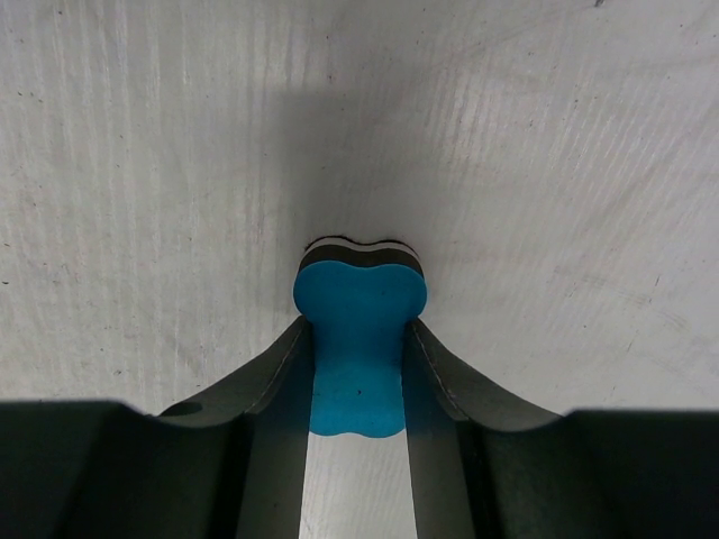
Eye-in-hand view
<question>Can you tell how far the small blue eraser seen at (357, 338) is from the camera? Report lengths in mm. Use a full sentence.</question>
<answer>The distance between the lens and the small blue eraser seen at (357, 338) is 141 millimeters.</answer>
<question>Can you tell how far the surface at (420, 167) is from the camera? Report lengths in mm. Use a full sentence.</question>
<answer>The distance between the lens and the surface at (420, 167) is 135 millimeters.</answer>
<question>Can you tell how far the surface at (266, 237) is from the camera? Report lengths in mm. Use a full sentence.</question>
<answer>The distance between the lens and the surface at (266, 237) is 146 millimeters.</answer>
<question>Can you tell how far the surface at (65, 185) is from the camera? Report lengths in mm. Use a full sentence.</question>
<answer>The distance between the lens and the surface at (65, 185) is 136 millimeters.</answer>
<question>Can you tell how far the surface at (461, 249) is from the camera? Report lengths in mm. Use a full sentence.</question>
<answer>The distance between the lens and the surface at (461, 249) is 148 millimeters.</answer>
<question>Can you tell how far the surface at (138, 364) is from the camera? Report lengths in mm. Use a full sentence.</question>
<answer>The distance between the lens and the surface at (138, 364) is 171 millimeters.</answer>
